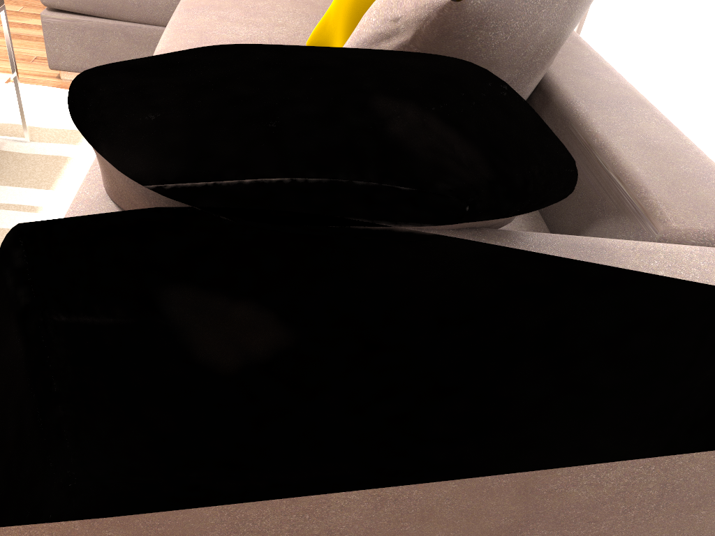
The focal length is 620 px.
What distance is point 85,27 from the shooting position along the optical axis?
2.64 metres

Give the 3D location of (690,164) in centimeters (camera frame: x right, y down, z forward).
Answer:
(64, -20, 119)

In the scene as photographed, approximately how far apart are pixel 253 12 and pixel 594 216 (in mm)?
1436

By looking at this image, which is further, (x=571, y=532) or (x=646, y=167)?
(x=646, y=167)

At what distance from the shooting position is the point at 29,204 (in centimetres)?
202

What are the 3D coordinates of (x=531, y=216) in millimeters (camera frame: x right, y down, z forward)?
(380, -113, 1350)

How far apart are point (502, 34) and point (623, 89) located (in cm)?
58

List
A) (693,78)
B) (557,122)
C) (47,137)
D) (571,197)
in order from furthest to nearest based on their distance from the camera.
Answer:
1. (47,137)
2. (693,78)
3. (557,122)
4. (571,197)

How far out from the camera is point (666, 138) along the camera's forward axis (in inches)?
50.1

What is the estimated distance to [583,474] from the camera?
2.89 ft

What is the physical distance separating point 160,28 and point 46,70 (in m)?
0.63

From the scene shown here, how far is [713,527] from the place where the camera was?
3.30 ft

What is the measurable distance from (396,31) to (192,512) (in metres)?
0.82

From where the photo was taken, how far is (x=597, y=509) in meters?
0.94

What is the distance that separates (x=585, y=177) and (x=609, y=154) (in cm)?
7

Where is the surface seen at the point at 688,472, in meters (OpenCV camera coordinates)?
(0.48, 0.30, 0.90)

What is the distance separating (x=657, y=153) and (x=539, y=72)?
11.7 inches

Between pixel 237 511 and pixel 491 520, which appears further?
pixel 491 520

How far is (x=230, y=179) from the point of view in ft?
4.07

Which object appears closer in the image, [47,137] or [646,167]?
[646,167]

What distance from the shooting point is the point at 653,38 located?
1899mm

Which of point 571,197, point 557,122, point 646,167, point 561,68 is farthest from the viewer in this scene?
point 561,68

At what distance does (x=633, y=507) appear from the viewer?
0.95 metres
